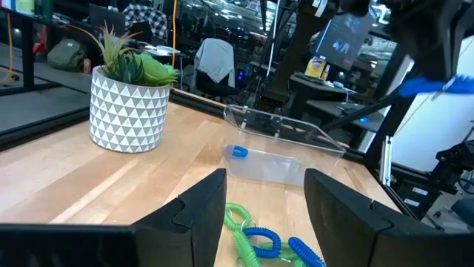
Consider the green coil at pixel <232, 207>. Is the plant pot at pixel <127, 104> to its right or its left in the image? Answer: left
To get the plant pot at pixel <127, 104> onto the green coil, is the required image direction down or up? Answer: down
